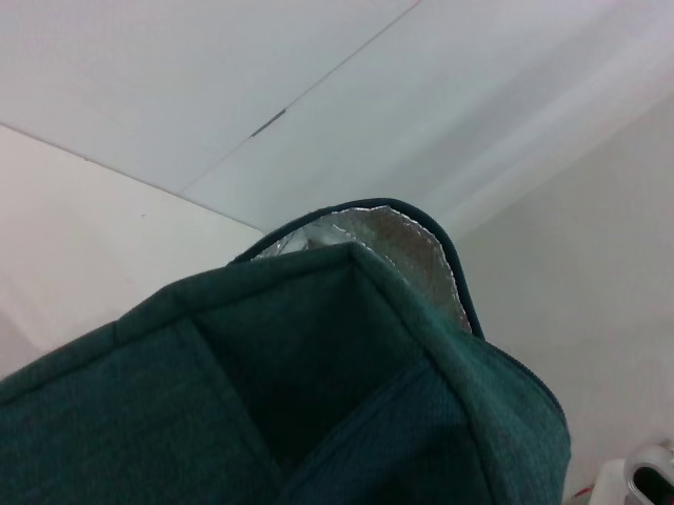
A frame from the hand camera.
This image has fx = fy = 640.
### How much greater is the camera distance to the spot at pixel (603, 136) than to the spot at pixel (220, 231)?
Approximately 833 mm.

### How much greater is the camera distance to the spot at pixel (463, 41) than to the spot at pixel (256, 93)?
Approximately 131 mm.

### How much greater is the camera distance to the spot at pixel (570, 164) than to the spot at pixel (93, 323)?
Approximately 1234 mm.

